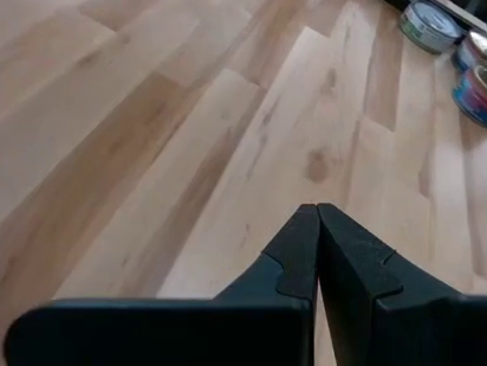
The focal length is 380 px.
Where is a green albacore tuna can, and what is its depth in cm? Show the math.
Pixel: (430, 27)
Edge pixels: (407, 7), (450, 45)
Apparent size = sqrt((450 - 407)^2 + (45 - 7)^2) = 57 px
True size ≈ 8.4 cm
Depth = focal length * true size / apparent size = 380 * 8.4 / 57 = 56.0 cm
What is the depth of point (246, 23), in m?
0.400
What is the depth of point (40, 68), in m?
0.260
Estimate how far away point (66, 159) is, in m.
0.230
